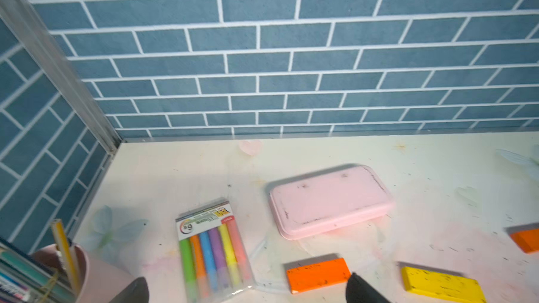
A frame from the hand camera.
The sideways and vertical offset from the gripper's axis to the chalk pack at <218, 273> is 2 inches left and 7 inches down.
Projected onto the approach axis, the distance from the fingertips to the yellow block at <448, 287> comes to 4 inches.
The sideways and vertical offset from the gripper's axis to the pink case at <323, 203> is 5 inches right and 5 inches down.
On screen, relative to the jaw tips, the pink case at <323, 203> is higher.
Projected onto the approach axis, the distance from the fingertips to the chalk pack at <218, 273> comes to 5 inches.
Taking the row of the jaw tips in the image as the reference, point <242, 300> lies below it.
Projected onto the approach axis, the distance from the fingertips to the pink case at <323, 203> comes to 8 inches.
